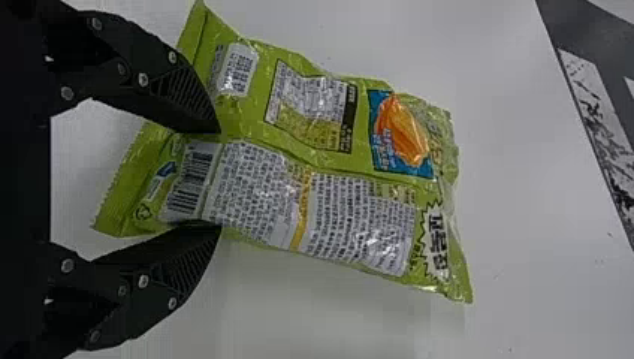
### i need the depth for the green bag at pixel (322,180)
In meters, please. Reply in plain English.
Along the camera's viewing axis, the green bag at pixel (322,180) is 0.20 m out.

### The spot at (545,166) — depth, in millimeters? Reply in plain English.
The spot at (545,166) has a depth from the camera of 373 mm.

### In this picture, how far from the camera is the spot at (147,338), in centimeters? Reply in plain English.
The range from the camera to the spot at (147,338) is 18 cm.

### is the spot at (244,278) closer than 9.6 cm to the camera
No

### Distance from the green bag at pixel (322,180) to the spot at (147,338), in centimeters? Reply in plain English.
From the spot at (147,338) to the green bag at pixel (322,180) it is 13 cm.

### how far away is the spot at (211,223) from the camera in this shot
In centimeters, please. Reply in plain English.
Looking through the camera, the spot at (211,223) is about 17 cm away.

